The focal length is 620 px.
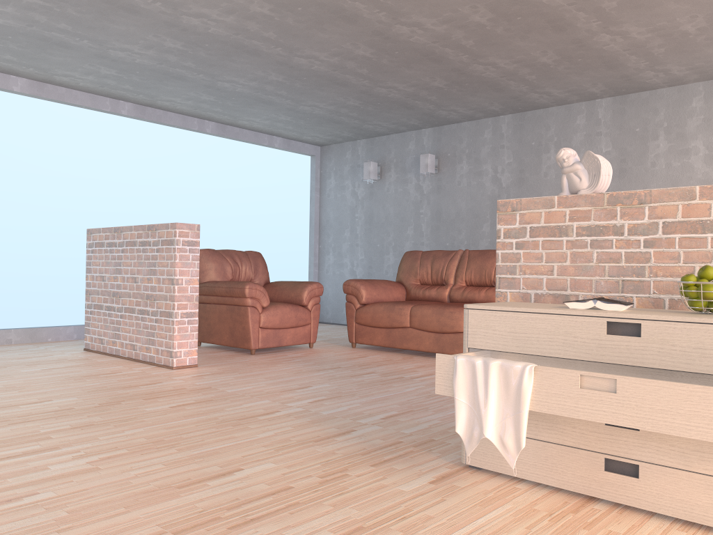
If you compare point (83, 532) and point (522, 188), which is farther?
point (522, 188)

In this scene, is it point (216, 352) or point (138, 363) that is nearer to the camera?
point (138, 363)

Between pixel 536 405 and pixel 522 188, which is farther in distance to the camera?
pixel 522 188

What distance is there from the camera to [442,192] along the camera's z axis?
287 inches

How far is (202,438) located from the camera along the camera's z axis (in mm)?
2648

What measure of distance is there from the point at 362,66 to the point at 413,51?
543 mm

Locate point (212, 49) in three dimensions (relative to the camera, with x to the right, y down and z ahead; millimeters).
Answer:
(-1144, -1731, 4912)

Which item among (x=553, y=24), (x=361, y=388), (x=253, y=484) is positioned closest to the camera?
(x=253, y=484)

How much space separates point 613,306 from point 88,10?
3.91 metres

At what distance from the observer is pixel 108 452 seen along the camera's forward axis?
7.95 feet

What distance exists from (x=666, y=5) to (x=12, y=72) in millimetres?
5361

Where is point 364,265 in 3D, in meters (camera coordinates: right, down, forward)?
(0.10, -0.03, 8.08)

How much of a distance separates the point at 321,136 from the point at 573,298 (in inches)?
233

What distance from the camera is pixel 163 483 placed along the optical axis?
209 cm

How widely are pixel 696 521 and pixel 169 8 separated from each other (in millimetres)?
4086

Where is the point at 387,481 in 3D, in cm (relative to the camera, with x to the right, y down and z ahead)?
(11, 74, 215)

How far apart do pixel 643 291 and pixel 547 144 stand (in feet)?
14.5

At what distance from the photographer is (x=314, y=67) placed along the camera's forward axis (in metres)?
5.28

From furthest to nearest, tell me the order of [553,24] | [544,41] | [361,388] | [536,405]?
[544,41] → [553,24] → [361,388] → [536,405]

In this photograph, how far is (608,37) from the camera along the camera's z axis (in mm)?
4504

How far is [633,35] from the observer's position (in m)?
4.47

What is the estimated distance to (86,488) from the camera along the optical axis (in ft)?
6.64

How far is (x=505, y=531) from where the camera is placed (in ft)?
5.73
